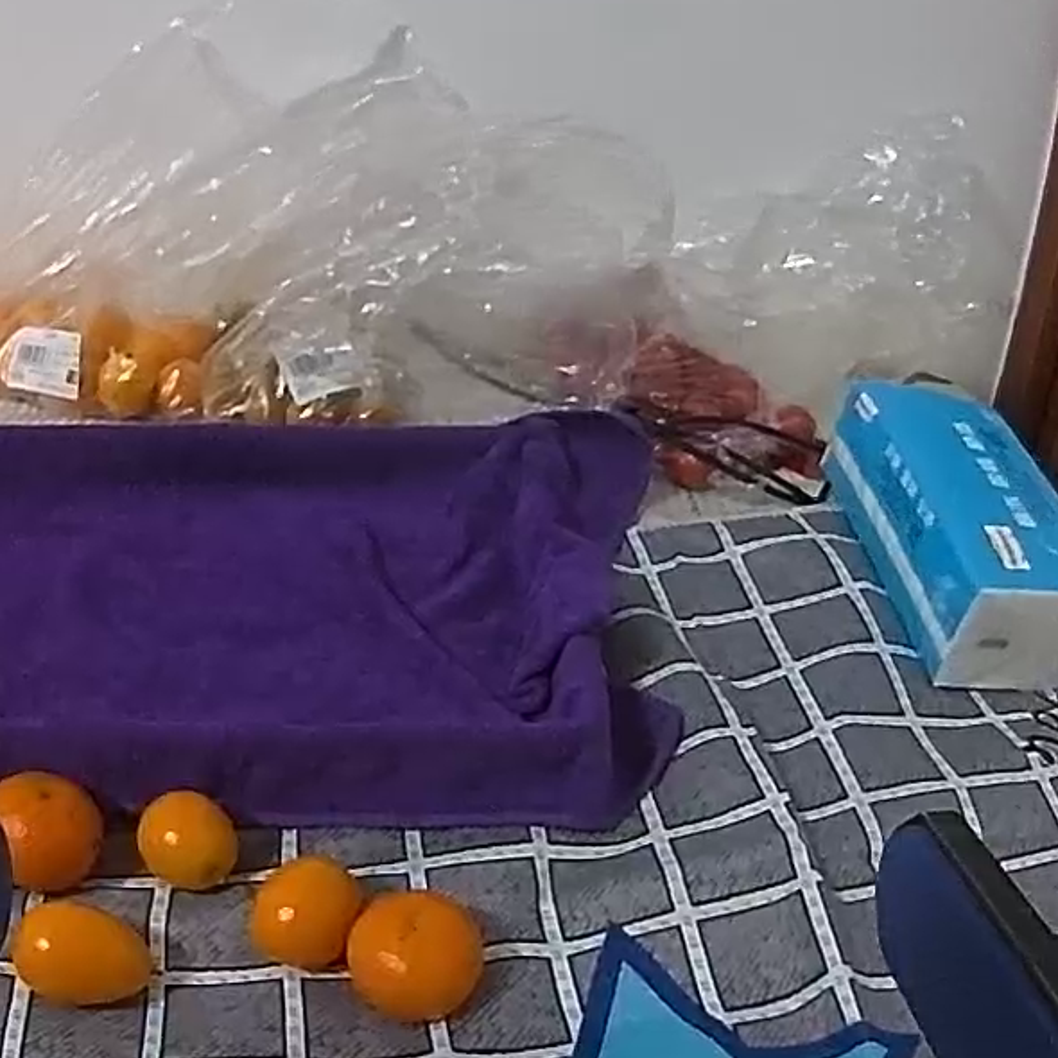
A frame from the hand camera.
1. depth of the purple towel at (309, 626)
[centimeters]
44.5 cm.
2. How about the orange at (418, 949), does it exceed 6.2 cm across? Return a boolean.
False
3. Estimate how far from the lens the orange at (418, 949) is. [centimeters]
It's 29.6 cm away.
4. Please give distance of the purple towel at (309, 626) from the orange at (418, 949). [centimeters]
Best guess: 17.4 cm.
